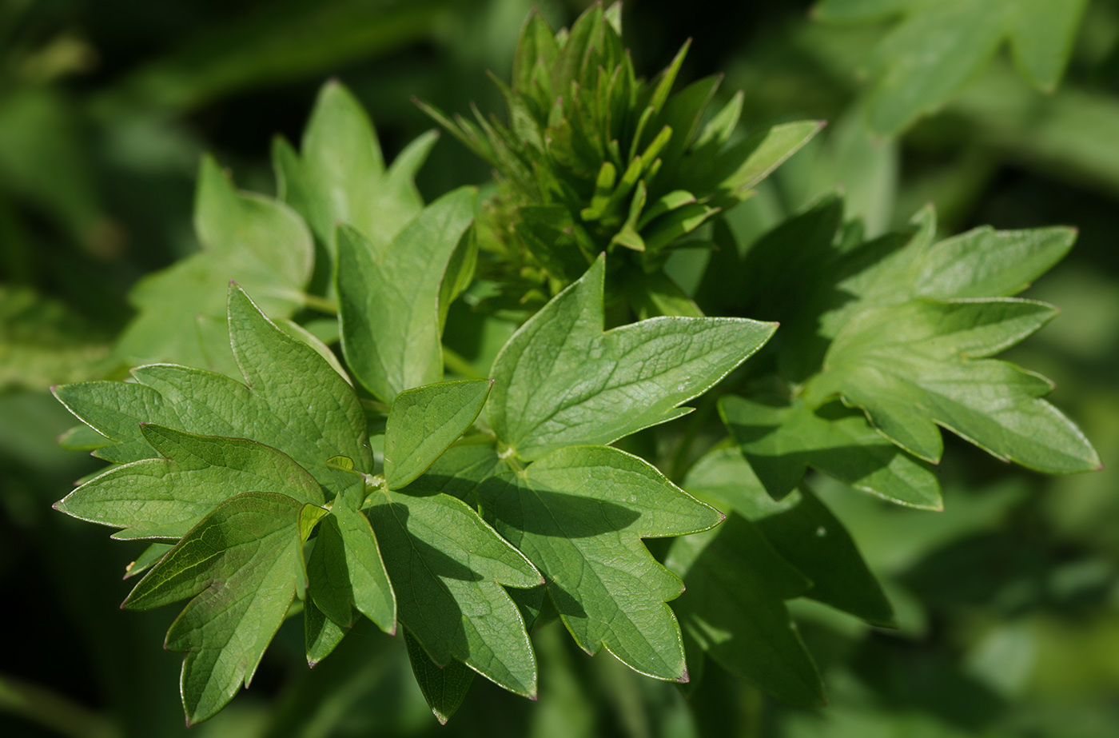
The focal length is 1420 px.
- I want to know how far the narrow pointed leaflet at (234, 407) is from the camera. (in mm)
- About 183 mm.
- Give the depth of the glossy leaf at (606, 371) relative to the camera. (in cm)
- Looks like 18.5 cm.
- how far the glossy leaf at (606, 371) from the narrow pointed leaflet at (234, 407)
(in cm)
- Just about 4.8 cm.
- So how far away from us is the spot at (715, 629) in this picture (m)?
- Maybe 0.200 m.
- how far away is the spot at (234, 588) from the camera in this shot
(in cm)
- About 17.4 cm.
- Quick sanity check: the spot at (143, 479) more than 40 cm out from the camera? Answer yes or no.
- No.
